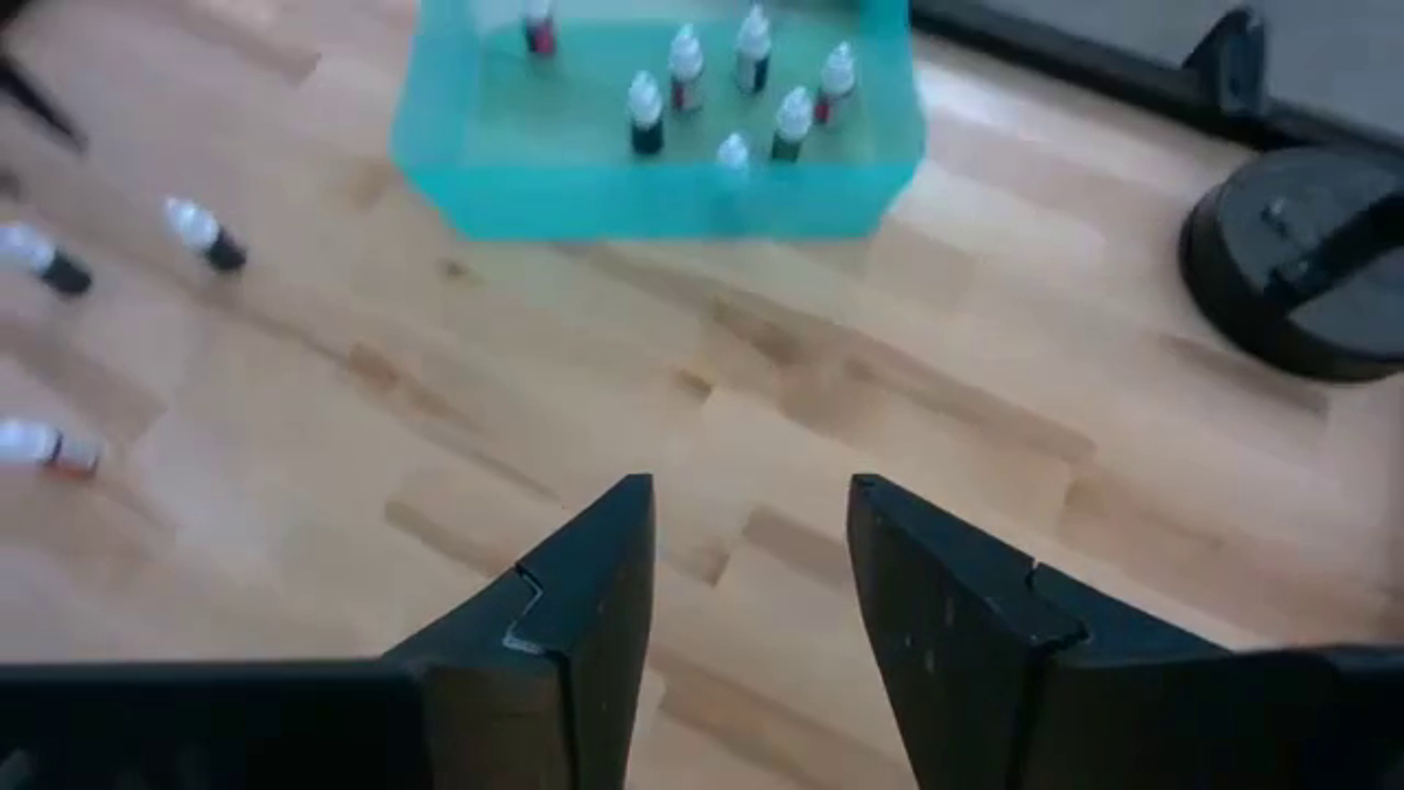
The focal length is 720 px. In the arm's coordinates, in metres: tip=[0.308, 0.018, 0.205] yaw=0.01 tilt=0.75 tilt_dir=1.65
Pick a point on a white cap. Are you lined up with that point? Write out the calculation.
White cap: pixel (191, 222)
Spot straight below the gripper: (758, 621)
Gap right in the picture ~ -0.274 m
Gap up in the picture ~ 0.185 m
Picture right, in the arm's axes = (cos(yaw), sin(yaw)) = (cos(0.01), sin(0.01)) = (1.000, 0.010)
Picture up, in the arm's axes = (-sin(yaw), cos(yaw)) = (-0.010, 1.000)
Move = gap right * picture right + gap up * picture up = -0.274 * (1.000, 0.010) + 0.185 * (-0.010, 1.000) = (-0.276, 0.182) m
New position = tip + move = (0.308, 0.018) + (-0.276, 0.182) = (0.032, 0.200) m
Distance to move = sqrt((-0.276)**2 + 0.182**2) = 0.331 m
Lined up (within 0.02 m)? 0.331 >= 0.02, so no
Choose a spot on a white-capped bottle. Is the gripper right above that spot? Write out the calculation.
White-capped bottle: pixel (36, 446)
Spot straight below the gripper: (758, 621)
Gap right in the picture ~ -0.317 m
Gap up in the picture ~ 0.071 m
Picture right, in the arm's axes = (cos(yaw), sin(yaw)) = (cos(0.01), sin(0.01)) = (1.000, 0.010)
Picture up, in the arm's axes = (-sin(yaw), cos(yaw)) = (-0.010, 1.000)
Move = gap right * picture right + gap up * picture up = -0.317 * (1.000, 0.010) + 0.071 * (-0.010, 1.000) = (-0.318, 0.068) m
New position = tip + move = (0.308, 0.018) + (-0.318, 0.068) = (-0.010, 0.086) m
Distance to move = sqrt((-0.318)**2 + 0.068**2) = 0.325 m
Lined up (within 0.02 m)? 0.325 >= 0.02, so no
